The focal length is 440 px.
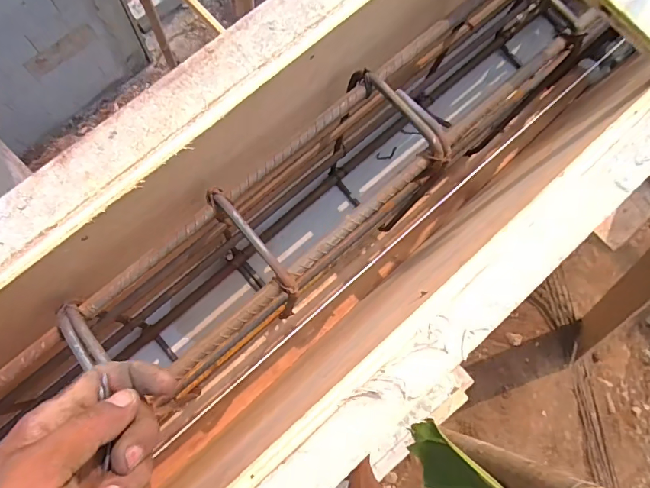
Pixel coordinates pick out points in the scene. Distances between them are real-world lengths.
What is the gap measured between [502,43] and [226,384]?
2.003 feet

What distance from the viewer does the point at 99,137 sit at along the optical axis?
0.280 metres

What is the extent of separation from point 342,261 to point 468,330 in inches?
12.71

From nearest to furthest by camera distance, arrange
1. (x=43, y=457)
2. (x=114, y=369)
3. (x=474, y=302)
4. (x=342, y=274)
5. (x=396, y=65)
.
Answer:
(x=43, y=457), (x=114, y=369), (x=474, y=302), (x=396, y=65), (x=342, y=274)

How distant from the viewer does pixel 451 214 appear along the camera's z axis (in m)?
0.636

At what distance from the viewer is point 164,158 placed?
0.283 m

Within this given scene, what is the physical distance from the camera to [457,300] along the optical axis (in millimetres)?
296

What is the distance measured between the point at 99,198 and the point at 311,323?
1.173 ft

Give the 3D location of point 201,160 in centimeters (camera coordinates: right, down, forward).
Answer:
(-9.4, -6.3, 32.6)

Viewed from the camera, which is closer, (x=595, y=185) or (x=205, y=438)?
(x=595, y=185)

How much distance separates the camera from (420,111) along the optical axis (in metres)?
0.366

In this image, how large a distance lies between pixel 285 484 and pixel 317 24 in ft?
1.013

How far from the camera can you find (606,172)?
12.95 inches

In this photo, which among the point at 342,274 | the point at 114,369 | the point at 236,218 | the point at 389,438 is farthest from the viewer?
the point at 389,438

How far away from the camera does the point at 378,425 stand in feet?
3.651

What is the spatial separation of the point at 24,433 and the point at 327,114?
0.299 meters

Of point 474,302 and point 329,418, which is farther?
point 474,302

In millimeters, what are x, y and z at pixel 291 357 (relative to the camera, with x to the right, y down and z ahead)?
(-46, 148, 568)

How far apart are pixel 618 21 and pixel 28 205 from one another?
0.432 m

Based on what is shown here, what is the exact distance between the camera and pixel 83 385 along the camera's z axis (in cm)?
21.5

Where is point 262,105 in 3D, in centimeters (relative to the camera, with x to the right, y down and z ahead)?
(-4.9, -10.6, 33.1)

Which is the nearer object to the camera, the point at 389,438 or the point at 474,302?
the point at 474,302

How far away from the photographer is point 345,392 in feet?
0.899
